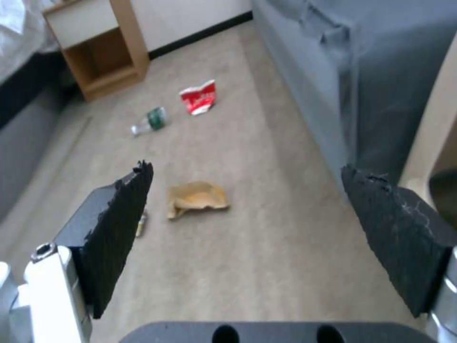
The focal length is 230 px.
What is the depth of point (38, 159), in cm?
119.9
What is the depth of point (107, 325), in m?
0.542
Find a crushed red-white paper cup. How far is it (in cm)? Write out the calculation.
Position in the image: (199, 99)
Edge pixels: (184, 104), (215, 93)
Size in pixels = √((215 - 184)² + (104 - 93)²) = 33 px
Real size ≈ 14.8 cm
Distance from the camera = focal length × real size / size in pixels = 230 × 14.8 / 33 = 103.2 cm
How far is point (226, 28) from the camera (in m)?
1.742
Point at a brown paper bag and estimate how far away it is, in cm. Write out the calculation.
Position in the image: (200, 194)
Edge pixels: (168, 203), (224, 191)
Size in pixels = √((224 - 168)² + (203 - 191)²) = 57 px
Real size ≈ 16.3 cm
Distance from the camera = focal length × real size / size in pixels = 230 × 16.3 / 57 = 65.8 cm
